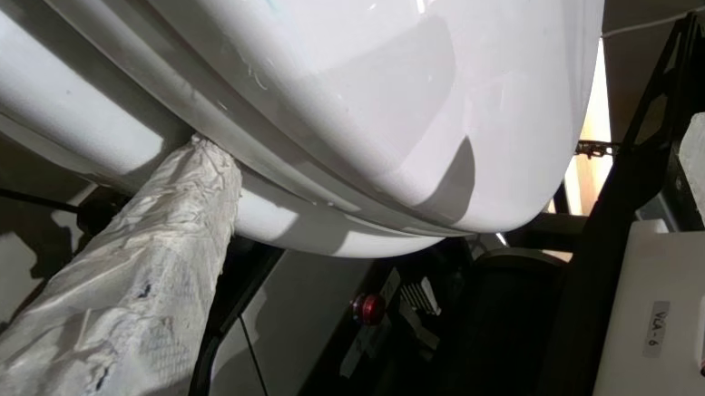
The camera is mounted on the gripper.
Query: how far away is the surface at <356, 185> from the camera in this shot
(in centimeters)
Result: 13.3cm.
Query: Is the distance from the camera to the surface at <612, 301> smaller than the distance from the camera to the surface at <316, 234>? Yes or no?
Result: No.
Query: closest to cam between the surface at <630, 246> and the surface at <666, 124>?
Result: The closer one is the surface at <630, 246>.
